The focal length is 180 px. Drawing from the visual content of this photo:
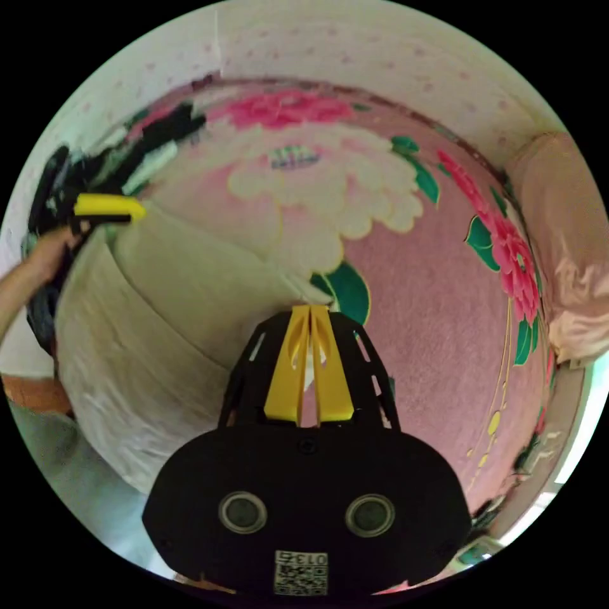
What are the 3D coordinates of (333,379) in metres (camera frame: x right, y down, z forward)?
(0.011, 0.029, 0.072)

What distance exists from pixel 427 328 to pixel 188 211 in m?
0.413

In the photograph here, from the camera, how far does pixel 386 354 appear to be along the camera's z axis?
0.202 meters

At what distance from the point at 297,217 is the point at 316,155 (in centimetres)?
19.7

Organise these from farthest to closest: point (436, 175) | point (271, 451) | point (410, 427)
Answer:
1. point (436, 175)
2. point (410, 427)
3. point (271, 451)

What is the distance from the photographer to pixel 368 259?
23.5 cm

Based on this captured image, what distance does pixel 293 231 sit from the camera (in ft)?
0.769

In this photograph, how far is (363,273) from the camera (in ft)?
0.748

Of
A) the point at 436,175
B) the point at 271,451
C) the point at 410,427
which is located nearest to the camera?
the point at 271,451

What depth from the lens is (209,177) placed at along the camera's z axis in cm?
25.6

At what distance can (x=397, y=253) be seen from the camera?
0.801 feet

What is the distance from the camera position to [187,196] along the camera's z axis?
0.241 m

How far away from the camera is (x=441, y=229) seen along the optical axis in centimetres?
27.4

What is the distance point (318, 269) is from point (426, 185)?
1.237 ft

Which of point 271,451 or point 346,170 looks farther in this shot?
point 346,170

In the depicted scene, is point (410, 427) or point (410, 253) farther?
point (410, 253)

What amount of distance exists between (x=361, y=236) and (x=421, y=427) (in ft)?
0.928

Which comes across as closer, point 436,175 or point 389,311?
point 389,311

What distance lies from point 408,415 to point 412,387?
0.036 meters

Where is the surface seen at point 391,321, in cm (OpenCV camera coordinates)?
(11.0, 1.4, 21.5)

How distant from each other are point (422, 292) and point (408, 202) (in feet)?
0.634

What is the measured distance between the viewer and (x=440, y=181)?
328 mm

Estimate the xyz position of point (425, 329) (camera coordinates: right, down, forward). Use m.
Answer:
(0.169, 0.027, 0.220)
